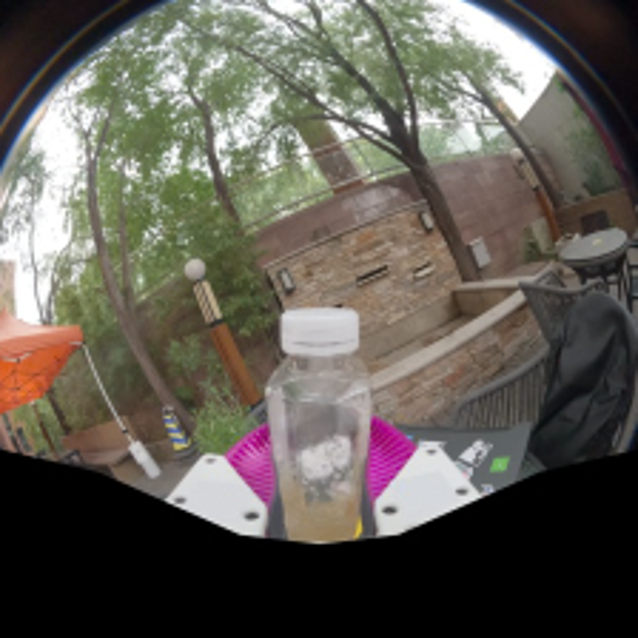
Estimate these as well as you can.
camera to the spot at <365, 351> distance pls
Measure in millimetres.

approximately 3280 millimetres

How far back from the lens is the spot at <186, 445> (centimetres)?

approximately 235.8 centimetres

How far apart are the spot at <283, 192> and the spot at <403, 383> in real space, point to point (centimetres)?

approximately 294.4 centimetres

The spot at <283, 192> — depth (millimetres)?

approximately 3176 millimetres

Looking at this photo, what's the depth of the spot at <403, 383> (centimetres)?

approximately 153.3 centimetres

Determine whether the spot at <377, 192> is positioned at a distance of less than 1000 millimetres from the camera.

no

